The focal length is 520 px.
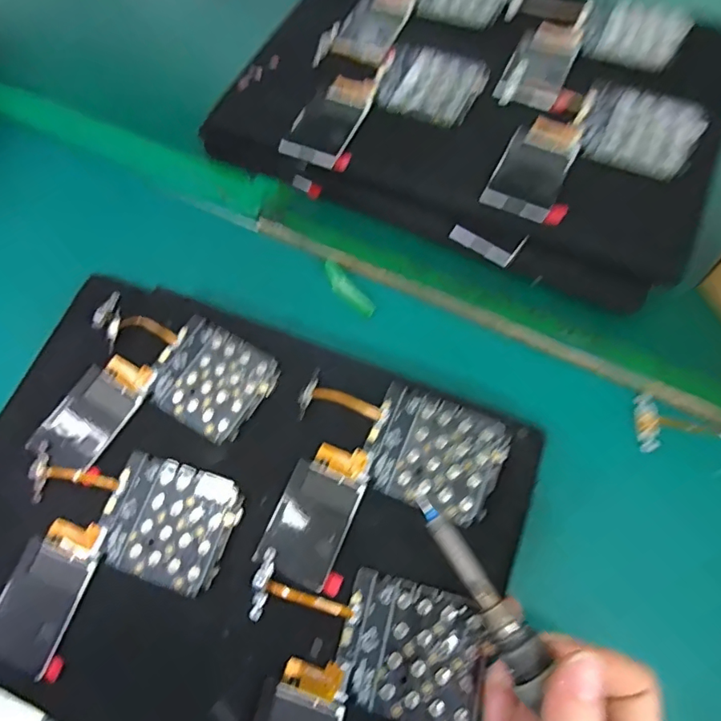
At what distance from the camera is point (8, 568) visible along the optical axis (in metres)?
0.298

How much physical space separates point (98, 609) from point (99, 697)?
4.3 cm

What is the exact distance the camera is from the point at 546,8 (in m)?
0.414

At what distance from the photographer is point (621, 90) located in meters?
0.368

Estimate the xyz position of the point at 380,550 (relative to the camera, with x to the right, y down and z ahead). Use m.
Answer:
(0.011, 0.106, 0.290)

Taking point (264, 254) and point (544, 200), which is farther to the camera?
point (264, 254)

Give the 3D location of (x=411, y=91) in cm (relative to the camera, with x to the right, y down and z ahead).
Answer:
(3.8, -20.2, 38.5)

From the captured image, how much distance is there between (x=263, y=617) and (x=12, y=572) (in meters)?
0.149

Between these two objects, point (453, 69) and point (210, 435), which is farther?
point (453, 69)

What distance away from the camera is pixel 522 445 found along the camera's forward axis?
1.019ft

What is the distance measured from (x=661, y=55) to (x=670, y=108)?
0.061 m

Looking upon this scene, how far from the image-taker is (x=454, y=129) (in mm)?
368

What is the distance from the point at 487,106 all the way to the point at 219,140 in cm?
20.9

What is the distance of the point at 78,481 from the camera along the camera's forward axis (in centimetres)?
31.0

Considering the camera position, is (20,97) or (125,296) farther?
(20,97)

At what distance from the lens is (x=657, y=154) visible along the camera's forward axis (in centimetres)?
34.5

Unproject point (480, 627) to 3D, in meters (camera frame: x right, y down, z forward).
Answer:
(0.063, 0.139, 0.272)

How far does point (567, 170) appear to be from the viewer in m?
0.347

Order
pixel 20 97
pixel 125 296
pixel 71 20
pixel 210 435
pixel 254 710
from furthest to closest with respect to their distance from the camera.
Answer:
pixel 71 20 → pixel 20 97 → pixel 125 296 → pixel 210 435 → pixel 254 710

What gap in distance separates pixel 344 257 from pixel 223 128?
14.6 cm

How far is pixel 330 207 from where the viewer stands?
0.390 metres

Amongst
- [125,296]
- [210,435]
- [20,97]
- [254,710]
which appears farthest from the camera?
[20,97]

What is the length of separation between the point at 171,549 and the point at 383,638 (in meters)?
0.128
